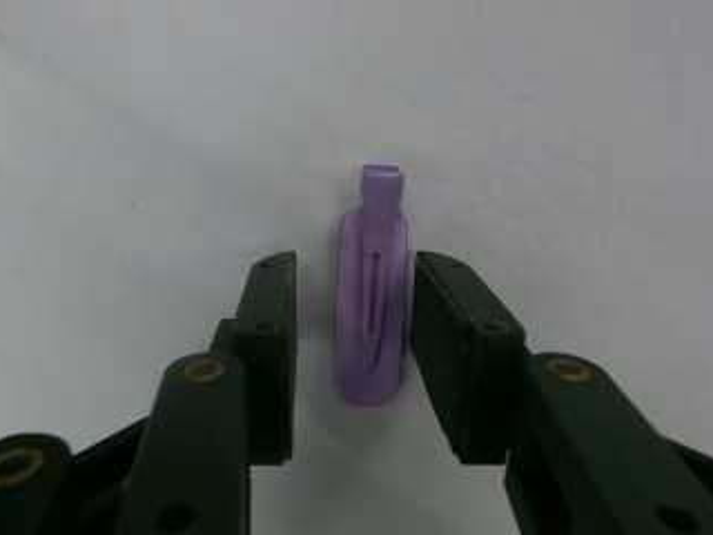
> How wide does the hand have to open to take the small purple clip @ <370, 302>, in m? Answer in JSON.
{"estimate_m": 0.013}
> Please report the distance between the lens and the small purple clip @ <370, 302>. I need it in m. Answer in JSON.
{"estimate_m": 0.091}
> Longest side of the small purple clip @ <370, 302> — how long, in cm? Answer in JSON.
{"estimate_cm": 5.0}
